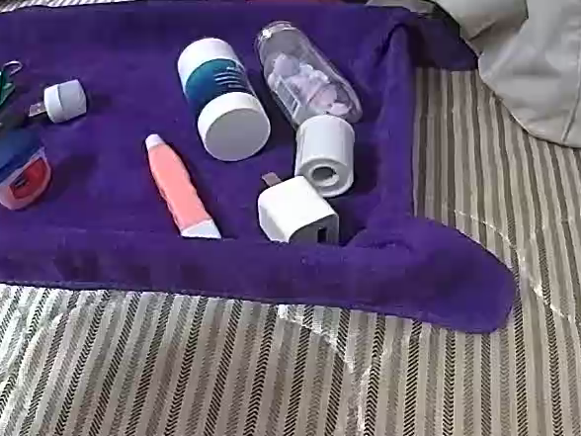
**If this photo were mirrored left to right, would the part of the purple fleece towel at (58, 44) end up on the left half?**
no

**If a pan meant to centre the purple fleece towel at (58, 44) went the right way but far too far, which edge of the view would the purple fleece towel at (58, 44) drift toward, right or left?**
right

